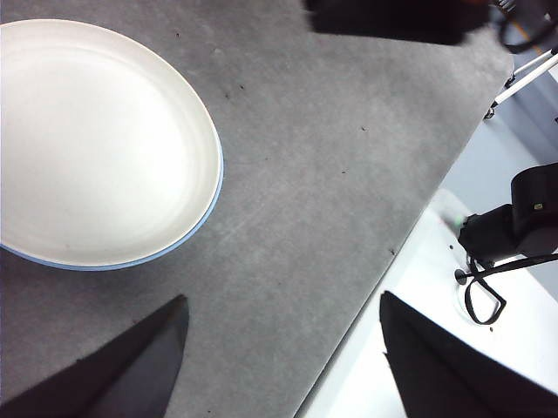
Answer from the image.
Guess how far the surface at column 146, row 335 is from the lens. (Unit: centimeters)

~9.4cm

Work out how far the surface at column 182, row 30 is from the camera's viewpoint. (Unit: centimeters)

~41.8cm

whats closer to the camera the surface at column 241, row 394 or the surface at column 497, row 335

the surface at column 241, row 394

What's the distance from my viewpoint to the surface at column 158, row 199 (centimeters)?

~30.7cm

